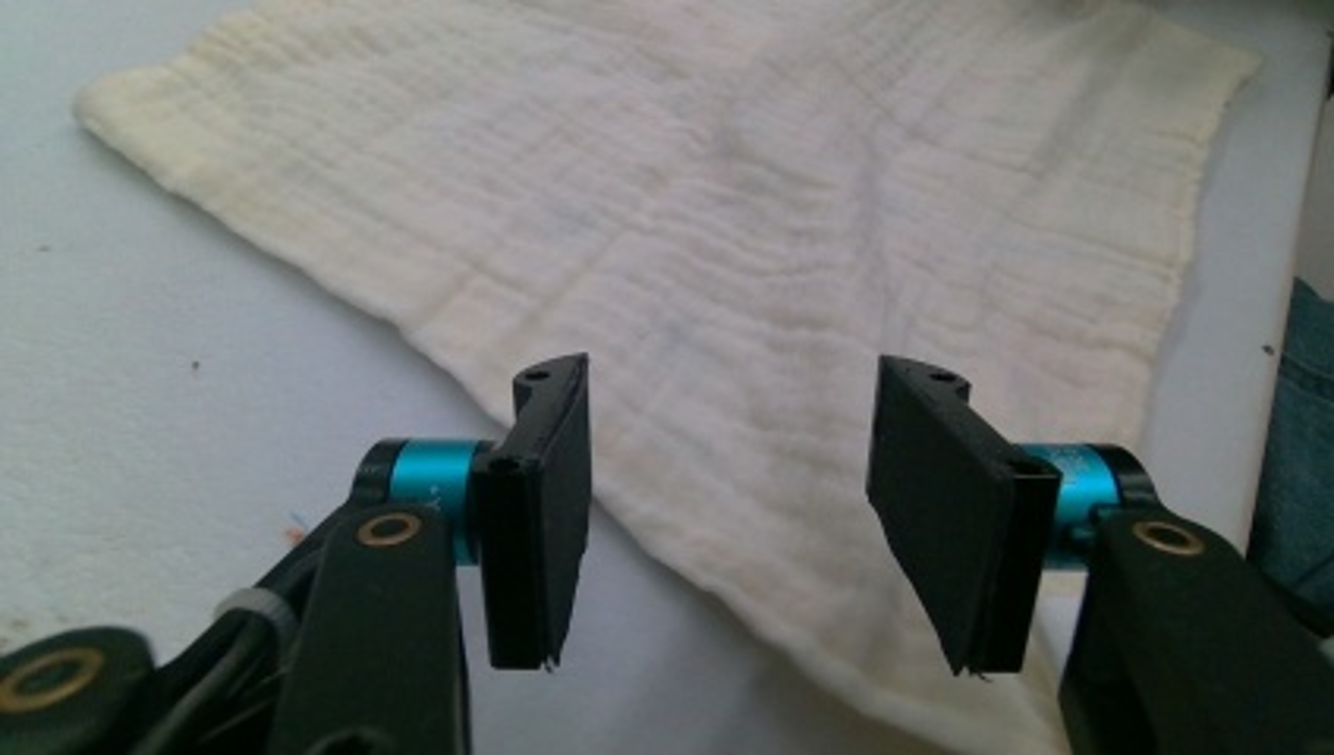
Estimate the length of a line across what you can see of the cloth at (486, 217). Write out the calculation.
True size ~ 30.4 cm
Edges: (81, 102), (1143, 405)
Apparent size = sqrt((1143 - 81)**2 + (405 - 102)**2) = 1104 px
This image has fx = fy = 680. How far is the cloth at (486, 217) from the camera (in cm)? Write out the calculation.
Distance = focal length * true size / apparent size = 680 * 30.4 / 1104 = 18.7 cm
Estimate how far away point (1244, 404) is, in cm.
16.2
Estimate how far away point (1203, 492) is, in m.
0.145
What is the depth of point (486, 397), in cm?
14.7
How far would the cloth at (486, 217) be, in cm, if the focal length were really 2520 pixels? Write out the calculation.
Distance = focal length * true size / apparent size = 2520 * 30.4 / 1104 = 69.4 cm
